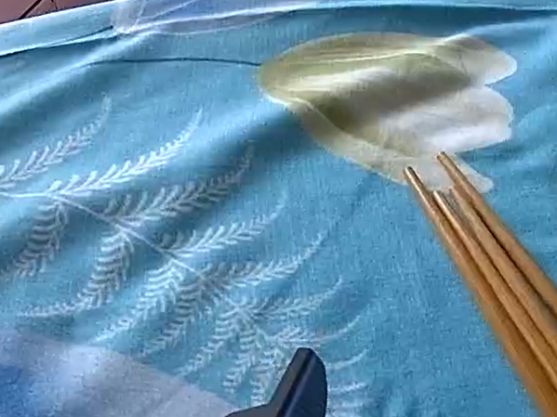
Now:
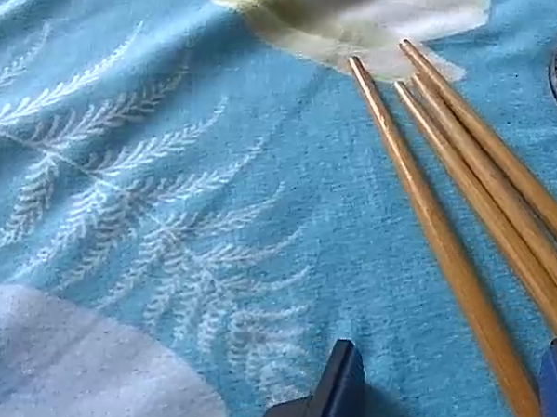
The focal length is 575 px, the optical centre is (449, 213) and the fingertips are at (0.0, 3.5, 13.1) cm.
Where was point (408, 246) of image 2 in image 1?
[448, 337]
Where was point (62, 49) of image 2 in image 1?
[126, 126]
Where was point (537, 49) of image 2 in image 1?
[554, 163]
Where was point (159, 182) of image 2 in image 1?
[230, 267]
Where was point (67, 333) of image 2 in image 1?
[152, 395]
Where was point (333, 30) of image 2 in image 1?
[378, 136]
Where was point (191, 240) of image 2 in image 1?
[262, 321]
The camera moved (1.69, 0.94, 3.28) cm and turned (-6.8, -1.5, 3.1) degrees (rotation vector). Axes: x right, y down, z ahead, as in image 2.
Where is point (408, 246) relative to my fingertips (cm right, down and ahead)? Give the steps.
In image 1: (448, 337)
Lens distortion: small
With the camera's turn undone = (448, 337) rotated by (6.8, 1.5, -3.1) degrees = (468, 267)
Parallax in x = 468 − 408 = 60 px
Pixels from centre = 468 − 449 = 19 px
Depth = (focal length × move right − pixels from centre × move ahead) / parallax = (575 × 1.69 − 19 × 3.28) / 60 = (971.75 − 62.32) / 60 = 909.43 / 60 = 15.2 cm
Right of the camera = (x − centre x) × depth / focal length = (408 − 449) × 15.2 / 575 = -1.1 cm
Down from the camera = (y − centre y) × depth / focal length = (246 − 213) × 15.2 / 575 = 0.9 cm
Offset = (right, down, depth) − fingertips = (-1.1, 0.9, 15.2) − (0.0, 3.5, 13.1) = (-1.1, -2.6, 2.1) cm
Between the fingers? no
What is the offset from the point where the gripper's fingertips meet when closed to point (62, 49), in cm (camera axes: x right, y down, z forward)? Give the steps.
In image 1: (126, 126)
Lens distortion: too large to triangulate
Depth ≈ 18.4 cm
Right of the camera ≈ -15.5 cm
Down from the camera ≈ -6.5 cm
Offset = (right, down, depth) − fingertips = (-15.5, -6.5, 18.4) − (0.0, 3.5, 13.1) = (-15.5, -10.0, 5.3) cm
Between the fingers? no
